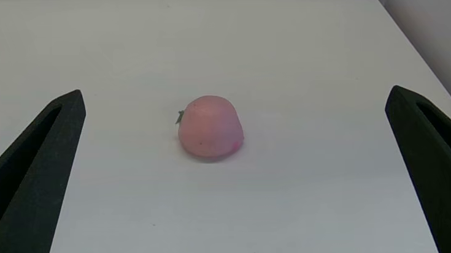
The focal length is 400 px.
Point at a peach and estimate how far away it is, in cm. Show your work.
Position in the image: (210, 125)
Edges: (198, 98), (219, 157)
Span in the image = √((219 − 198)² + (157 − 98)²) = 63 px
Physical span ≈ 5.8 cm
Depth = focal length × physical span ÷ span in the image = 400 × 5.8 ÷ 63 = 36.8 cm
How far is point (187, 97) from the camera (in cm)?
46.1
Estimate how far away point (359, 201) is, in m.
0.338
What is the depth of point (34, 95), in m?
0.470
